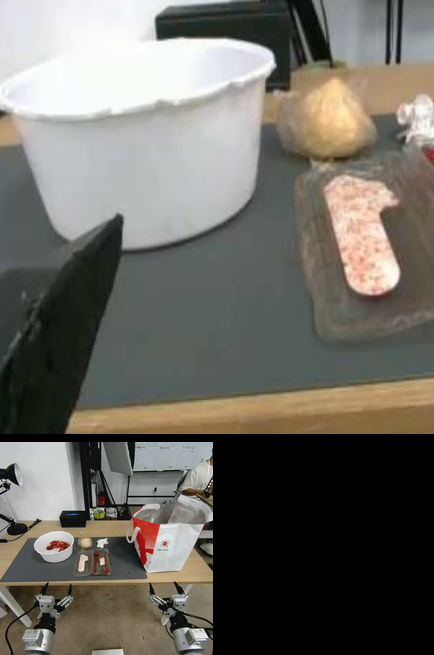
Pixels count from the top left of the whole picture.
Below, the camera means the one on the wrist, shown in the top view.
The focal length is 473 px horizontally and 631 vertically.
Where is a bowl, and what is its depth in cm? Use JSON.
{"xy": [138, 138], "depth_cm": 31.9}
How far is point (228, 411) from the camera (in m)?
0.241
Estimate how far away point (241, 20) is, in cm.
68.1
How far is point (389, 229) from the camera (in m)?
0.345
